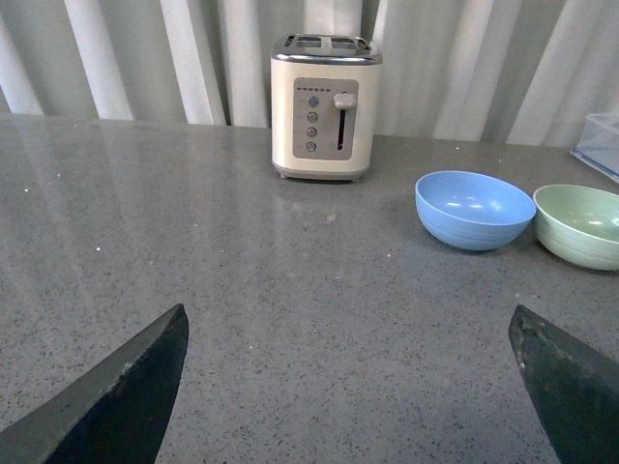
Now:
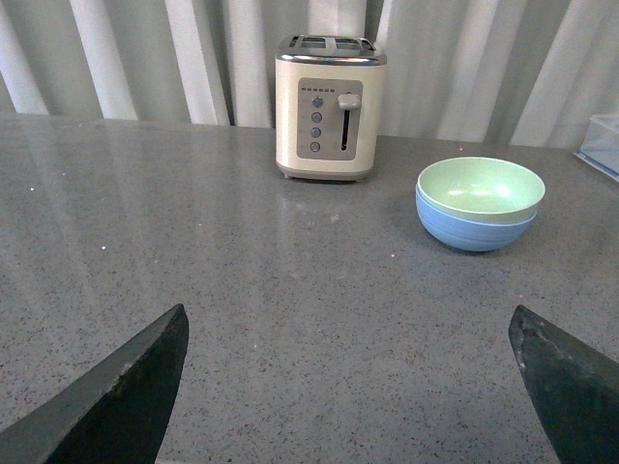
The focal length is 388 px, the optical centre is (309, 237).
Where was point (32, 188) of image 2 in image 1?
[26, 190]
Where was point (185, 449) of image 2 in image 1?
[179, 451]
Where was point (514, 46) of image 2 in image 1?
[510, 45]
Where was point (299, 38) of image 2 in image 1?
[295, 37]
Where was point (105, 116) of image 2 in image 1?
[101, 116]
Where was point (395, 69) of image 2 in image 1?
[391, 68]
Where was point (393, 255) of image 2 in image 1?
[389, 255]
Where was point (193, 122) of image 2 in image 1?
[189, 122]
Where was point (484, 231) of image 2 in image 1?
[480, 230]
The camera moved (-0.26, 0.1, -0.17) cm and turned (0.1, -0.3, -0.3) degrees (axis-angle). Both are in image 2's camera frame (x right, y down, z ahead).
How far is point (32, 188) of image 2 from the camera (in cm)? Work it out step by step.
Match in image 1: (26, 190)
Lens distortion: small
With the camera's turn undone = (26, 190) rotated by (-0.1, 0.3, 0.3) degrees = (29, 189)
Disparity in x = 29 - 32 = -3 px, too small to triangulate
Depth by eye ≈ 55.4 cm
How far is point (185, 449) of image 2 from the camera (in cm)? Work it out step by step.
Match in image 1: (179, 451)
Lens distortion: small
With the camera's turn undone = (179, 451) rotated by (-0.1, 0.3, 0.3) degrees = (180, 451)
Disparity in x = 180 - 185 = -5 px, too small to triangulate
Depth by eye ≈ 24.9 cm
